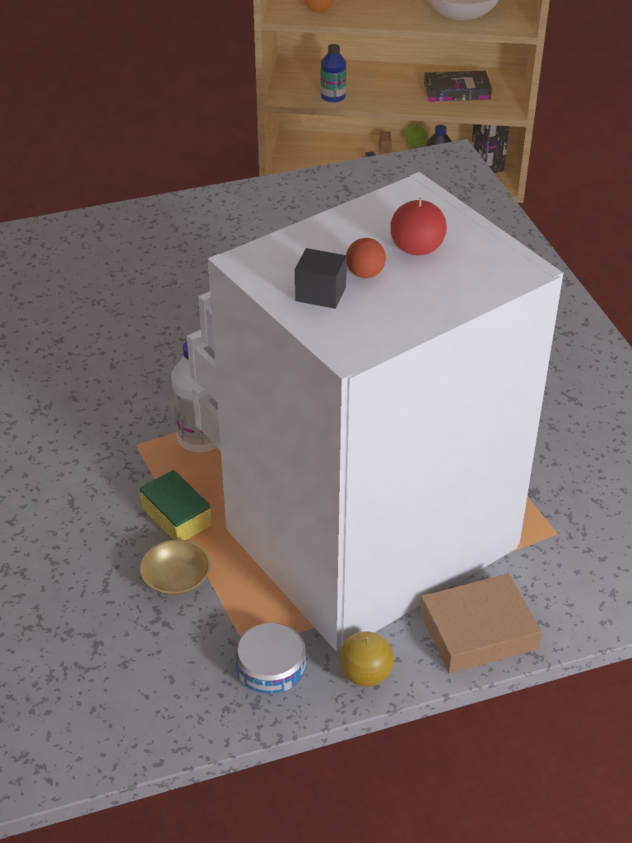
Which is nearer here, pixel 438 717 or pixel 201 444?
pixel 201 444

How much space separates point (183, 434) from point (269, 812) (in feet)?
2.28

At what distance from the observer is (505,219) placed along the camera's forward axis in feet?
7.45

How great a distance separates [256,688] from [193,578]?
7.66 inches

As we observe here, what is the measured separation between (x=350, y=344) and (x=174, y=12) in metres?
3.17

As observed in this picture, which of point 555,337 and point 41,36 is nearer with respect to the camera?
point 555,337

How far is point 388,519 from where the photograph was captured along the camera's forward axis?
1.49m

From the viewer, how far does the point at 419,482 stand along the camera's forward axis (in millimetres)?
1483

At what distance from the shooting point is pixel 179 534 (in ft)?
5.62

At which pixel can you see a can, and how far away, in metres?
(270, 658), 1.548 metres

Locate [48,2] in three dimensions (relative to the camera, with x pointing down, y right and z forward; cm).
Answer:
(-136.4, -87.0, 425.8)

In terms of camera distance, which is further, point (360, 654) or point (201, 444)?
point (201, 444)

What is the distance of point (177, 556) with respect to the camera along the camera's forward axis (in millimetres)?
1698

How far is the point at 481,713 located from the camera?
7.443 feet

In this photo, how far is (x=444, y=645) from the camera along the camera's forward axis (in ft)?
5.13

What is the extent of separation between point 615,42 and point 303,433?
3.05 m

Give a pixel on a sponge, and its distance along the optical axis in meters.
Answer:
(175, 506), 1.719 meters

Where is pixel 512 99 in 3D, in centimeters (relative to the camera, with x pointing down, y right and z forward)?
(-82.2, 50.1, 333.3)

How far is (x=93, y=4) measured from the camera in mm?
4250
